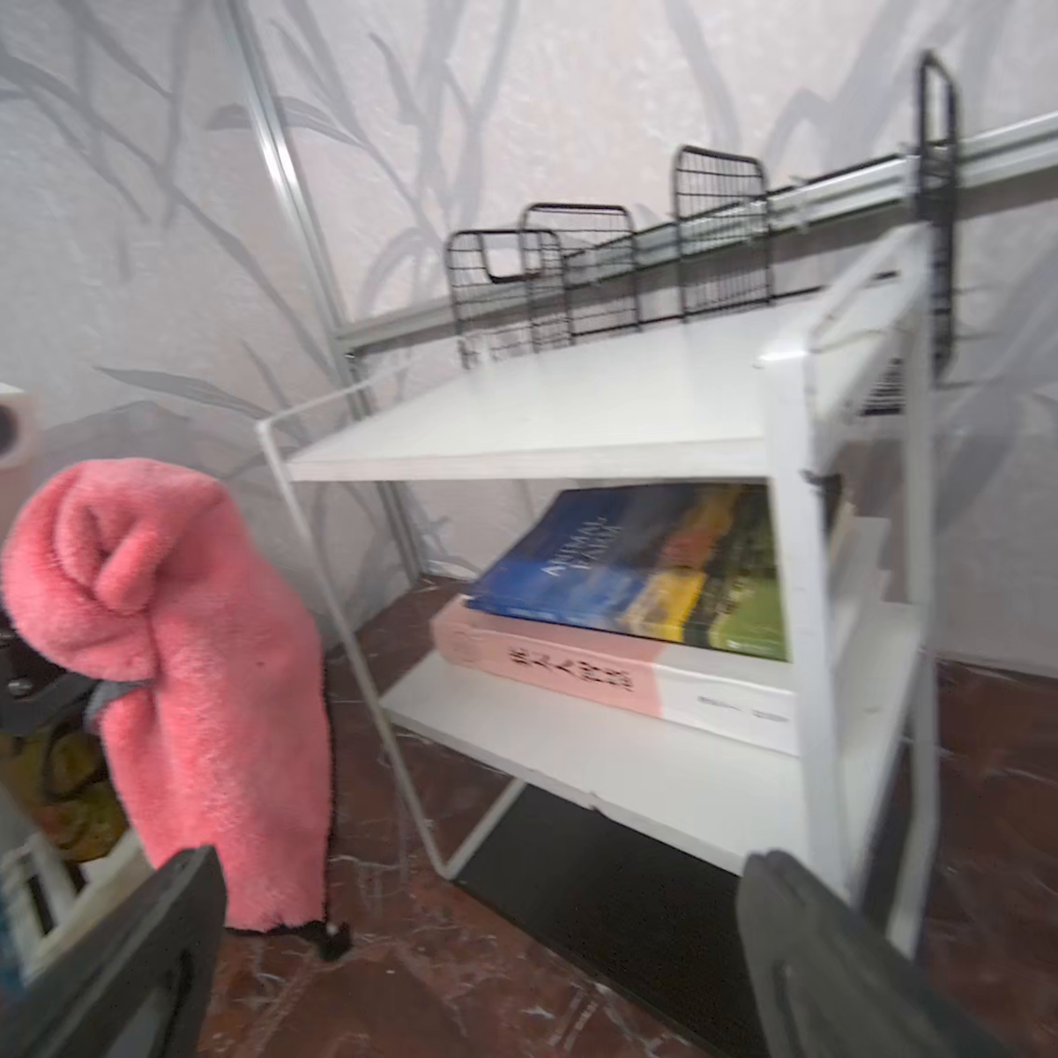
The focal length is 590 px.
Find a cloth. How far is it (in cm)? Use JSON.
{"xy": [146, 597], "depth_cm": 23.7}
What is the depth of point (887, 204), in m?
0.451
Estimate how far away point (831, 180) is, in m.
0.446
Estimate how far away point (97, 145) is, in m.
0.714
